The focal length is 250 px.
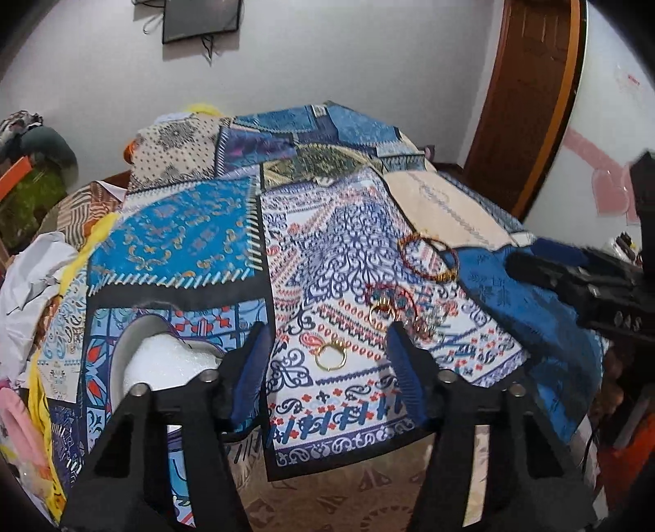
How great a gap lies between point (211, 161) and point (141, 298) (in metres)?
0.411

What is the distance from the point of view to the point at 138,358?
0.138 meters

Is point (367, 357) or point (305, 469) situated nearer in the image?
point (305, 469)

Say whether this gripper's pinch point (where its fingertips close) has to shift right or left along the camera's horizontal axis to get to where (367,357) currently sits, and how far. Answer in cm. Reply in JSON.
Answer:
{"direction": "right", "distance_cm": 2.5}

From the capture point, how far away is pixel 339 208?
0.874 feet

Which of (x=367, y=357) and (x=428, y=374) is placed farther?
(x=367, y=357)

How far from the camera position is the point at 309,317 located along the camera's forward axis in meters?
0.166

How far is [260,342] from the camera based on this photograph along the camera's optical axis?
10.4cm

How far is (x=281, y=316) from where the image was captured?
19.6cm

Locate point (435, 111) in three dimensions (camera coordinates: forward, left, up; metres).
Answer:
(1.551, -0.828, 1.174)

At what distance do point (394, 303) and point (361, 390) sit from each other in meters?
0.071

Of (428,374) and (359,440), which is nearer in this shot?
(428,374)

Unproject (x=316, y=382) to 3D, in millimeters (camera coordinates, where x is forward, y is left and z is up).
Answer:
(134, 7, -68)

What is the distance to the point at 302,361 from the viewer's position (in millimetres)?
146

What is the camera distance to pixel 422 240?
23.8cm

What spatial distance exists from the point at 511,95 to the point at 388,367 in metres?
2.163

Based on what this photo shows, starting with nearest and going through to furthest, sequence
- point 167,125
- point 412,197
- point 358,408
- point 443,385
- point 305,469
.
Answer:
point 443,385 < point 305,469 < point 358,408 < point 412,197 < point 167,125

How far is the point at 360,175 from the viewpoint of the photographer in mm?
313

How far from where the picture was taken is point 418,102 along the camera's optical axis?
4.786 feet

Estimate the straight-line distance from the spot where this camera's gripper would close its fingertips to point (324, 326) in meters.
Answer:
0.032

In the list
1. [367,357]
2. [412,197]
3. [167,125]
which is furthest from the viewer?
[167,125]

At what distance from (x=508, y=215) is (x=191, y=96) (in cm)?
147.2

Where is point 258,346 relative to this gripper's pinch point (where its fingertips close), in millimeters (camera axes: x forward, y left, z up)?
(-30, 30, 0)

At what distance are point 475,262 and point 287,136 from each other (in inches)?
23.75

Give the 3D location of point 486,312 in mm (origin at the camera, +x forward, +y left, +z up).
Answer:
(164, -122, -37)

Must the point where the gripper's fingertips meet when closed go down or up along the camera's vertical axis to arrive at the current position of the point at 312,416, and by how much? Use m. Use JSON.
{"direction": "down", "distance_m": 0.045}

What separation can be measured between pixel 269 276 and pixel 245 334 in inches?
2.56
